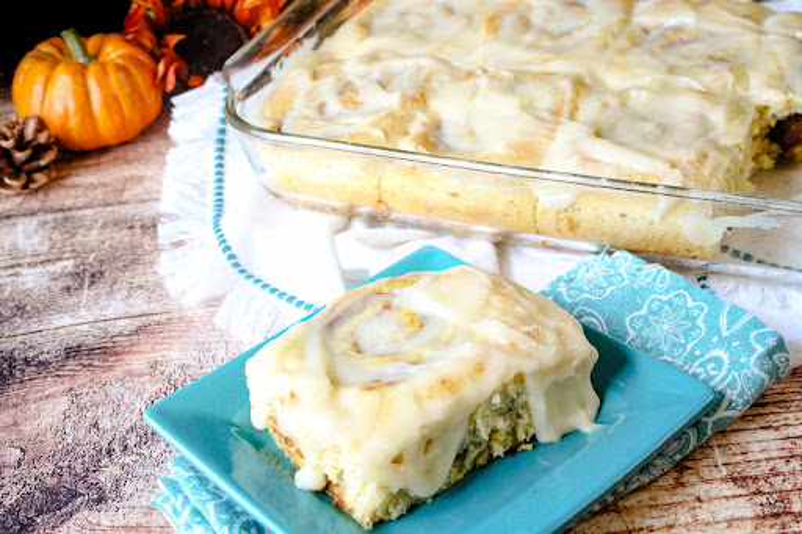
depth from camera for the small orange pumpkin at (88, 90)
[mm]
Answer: 657
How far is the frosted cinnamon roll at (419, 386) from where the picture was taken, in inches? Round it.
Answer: 16
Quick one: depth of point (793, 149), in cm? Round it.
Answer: 57
